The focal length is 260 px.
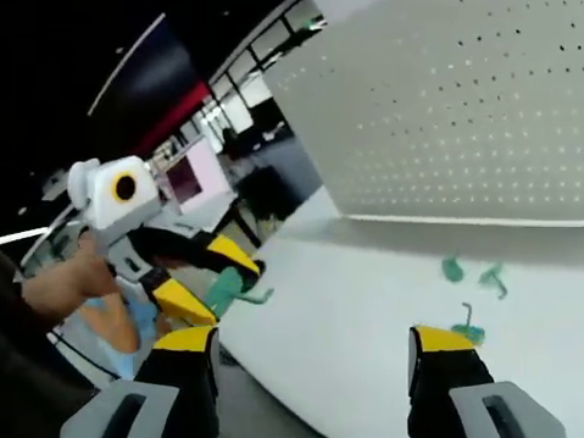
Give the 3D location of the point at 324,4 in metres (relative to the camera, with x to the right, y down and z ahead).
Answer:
(0.300, -2.317, 2.067)

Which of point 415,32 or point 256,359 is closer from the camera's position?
point 415,32

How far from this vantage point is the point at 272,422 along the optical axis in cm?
26.8

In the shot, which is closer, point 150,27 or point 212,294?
point 212,294

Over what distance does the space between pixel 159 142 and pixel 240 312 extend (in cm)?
61.4

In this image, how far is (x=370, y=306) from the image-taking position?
1.172 ft

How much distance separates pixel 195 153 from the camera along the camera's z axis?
86.5 centimetres

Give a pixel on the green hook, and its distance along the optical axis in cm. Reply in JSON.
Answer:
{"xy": [232, 290], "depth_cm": 18.1}

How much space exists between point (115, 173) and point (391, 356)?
13.95 inches

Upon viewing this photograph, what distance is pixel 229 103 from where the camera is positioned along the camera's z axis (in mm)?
5232

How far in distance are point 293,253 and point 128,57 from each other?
2.668 ft

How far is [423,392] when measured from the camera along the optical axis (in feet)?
0.21

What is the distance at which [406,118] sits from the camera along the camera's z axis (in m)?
0.33

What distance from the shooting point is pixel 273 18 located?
3257 mm

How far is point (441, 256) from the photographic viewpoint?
1.142 ft

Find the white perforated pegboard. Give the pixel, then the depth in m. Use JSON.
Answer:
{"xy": [504, 90], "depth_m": 0.199}

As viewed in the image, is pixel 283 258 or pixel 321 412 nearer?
pixel 321 412

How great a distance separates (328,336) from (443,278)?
7.36 inches

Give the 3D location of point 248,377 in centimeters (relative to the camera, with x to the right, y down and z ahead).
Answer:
(-7.7, 26.0, 36.4)
